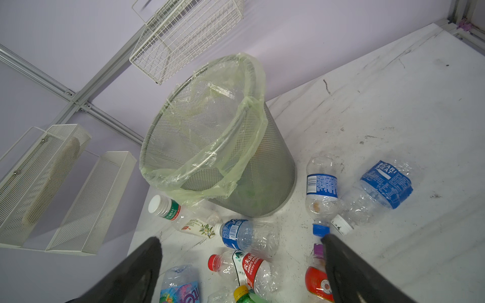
From the camera's view, which way, right or left, would the gripper need to slide to meet the crumpled blue bottle label @ (386, 180)?
right

If you nudge a selection box from the crumpled blue bottle label @ (386, 180) to the red bottle label @ (252, 264) on this image using arrow keys, do you press left or right?
left

If the picture were mirrored top-to-bottom, would the crumpled blue bottle label @ (386, 180) then sit nearer the bottom edge than the red bottle label @ (252, 264)?
yes

